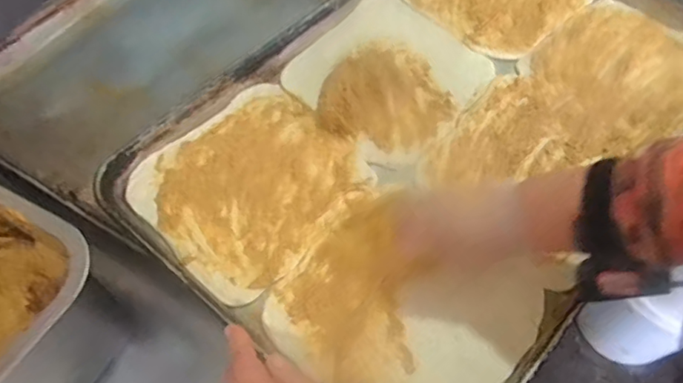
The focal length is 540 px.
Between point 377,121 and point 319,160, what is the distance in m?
0.07

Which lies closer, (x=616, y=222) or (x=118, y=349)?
(x=616, y=222)

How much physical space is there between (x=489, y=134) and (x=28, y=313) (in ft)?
1.47

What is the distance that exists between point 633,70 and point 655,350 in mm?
871

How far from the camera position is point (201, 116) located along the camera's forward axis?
564 millimetres

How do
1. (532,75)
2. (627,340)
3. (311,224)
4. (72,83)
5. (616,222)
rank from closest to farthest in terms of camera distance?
(616,222), (311,224), (532,75), (72,83), (627,340)

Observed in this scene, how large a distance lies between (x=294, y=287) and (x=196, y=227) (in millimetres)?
110

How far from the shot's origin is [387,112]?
1.820 feet

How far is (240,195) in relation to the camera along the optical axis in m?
0.52

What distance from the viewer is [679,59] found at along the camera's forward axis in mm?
572

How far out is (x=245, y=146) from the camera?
554mm

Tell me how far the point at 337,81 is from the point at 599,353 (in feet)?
3.49

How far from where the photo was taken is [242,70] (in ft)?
1.91

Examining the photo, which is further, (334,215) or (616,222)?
(334,215)

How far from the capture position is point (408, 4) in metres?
0.64

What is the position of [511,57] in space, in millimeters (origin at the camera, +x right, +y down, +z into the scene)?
(192, -152, 588)

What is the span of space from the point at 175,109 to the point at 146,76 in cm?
11.2

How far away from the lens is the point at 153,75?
638 mm

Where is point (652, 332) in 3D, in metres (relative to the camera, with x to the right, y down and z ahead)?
(0.718, 0.326, 1.141)

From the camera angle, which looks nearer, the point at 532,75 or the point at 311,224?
the point at 311,224

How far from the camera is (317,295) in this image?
0.46m

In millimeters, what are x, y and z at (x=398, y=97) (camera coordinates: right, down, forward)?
(62, -99, 564)

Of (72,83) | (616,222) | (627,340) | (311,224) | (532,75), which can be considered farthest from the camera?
(627,340)
